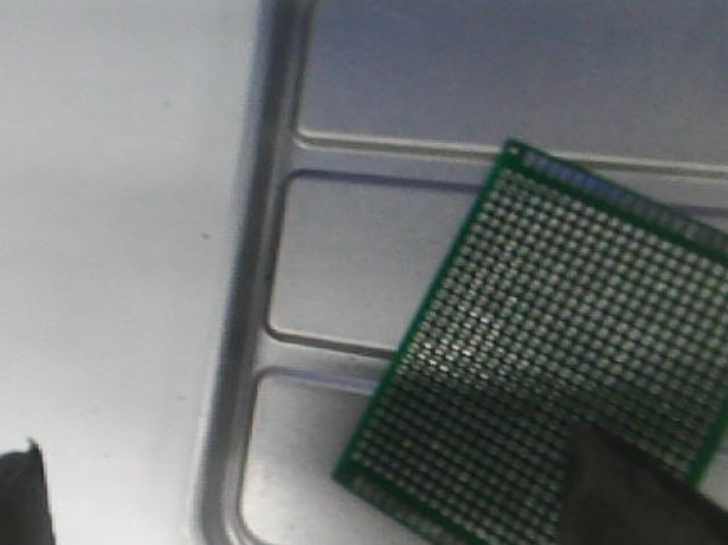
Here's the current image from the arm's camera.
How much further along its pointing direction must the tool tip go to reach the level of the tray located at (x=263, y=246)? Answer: 7.9 centimeters
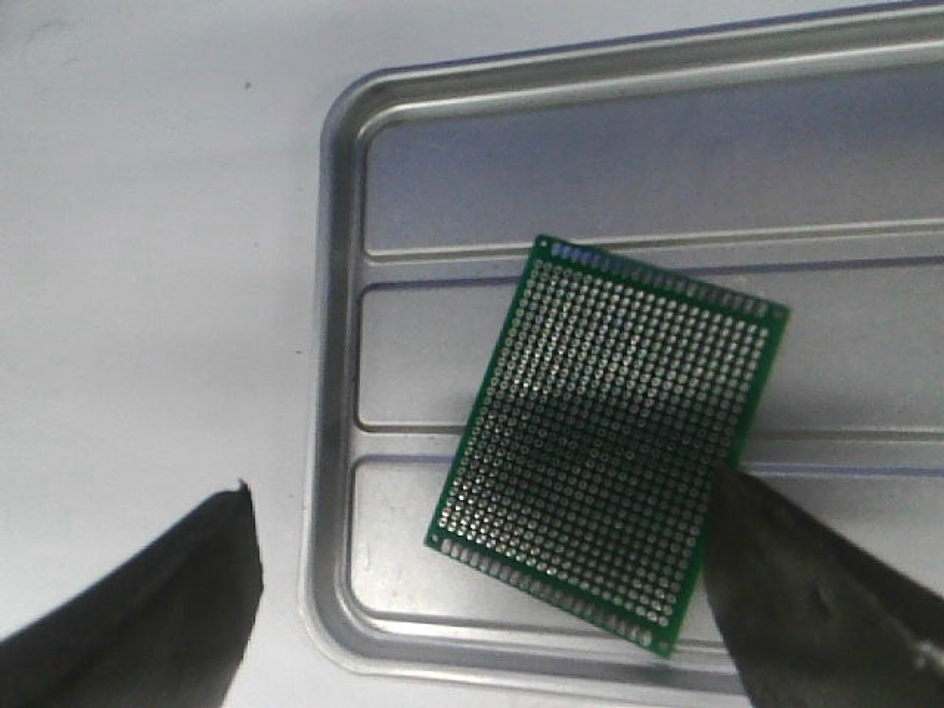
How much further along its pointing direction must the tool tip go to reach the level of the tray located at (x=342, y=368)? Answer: 7.6 centimeters
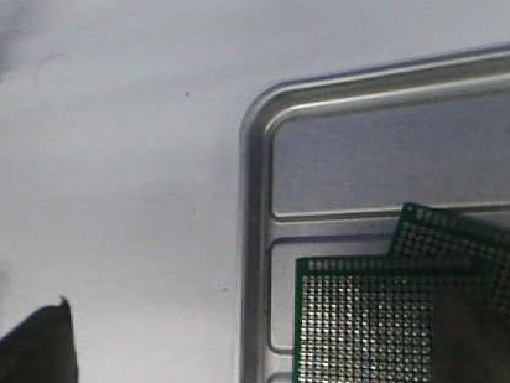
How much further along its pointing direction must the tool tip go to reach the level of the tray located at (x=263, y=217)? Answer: 10.2 centimeters
